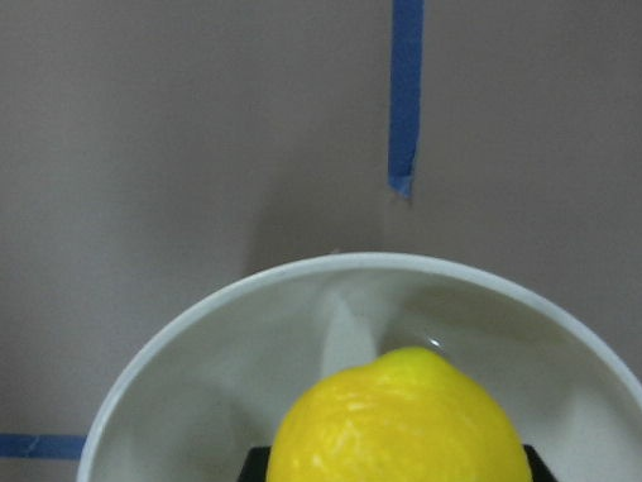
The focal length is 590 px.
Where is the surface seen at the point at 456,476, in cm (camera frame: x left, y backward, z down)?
(-2.9, -12.2, 5.0)

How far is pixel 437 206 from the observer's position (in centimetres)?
19.7

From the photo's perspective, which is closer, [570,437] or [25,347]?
[570,437]

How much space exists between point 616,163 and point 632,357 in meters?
0.07

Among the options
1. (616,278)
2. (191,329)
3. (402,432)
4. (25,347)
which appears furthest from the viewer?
(25,347)

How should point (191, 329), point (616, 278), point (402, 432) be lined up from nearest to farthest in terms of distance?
point (402, 432)
point (191, 329)
point (616, 278)

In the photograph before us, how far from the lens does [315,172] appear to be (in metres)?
0.20

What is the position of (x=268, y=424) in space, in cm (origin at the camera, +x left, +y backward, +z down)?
(1.9, -21.0, 6.6)

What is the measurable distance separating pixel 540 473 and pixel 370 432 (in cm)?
4.4

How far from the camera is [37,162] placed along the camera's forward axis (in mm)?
208

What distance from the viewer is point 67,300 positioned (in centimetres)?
21.6

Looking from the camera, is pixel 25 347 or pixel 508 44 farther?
pixel 25 347

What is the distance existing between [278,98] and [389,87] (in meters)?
0.04

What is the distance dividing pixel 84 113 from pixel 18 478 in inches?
5.64

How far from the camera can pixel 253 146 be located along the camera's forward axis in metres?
0.20

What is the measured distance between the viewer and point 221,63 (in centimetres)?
19.7

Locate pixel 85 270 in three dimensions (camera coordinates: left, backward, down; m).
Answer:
(0.084, -0.213, 0.010)

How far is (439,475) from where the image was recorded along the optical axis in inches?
4.79

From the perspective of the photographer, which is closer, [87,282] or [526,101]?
[526,101]

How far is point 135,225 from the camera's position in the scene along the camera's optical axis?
20.9 cm

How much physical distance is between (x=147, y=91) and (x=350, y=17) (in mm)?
72

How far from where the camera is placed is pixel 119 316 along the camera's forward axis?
215 mm
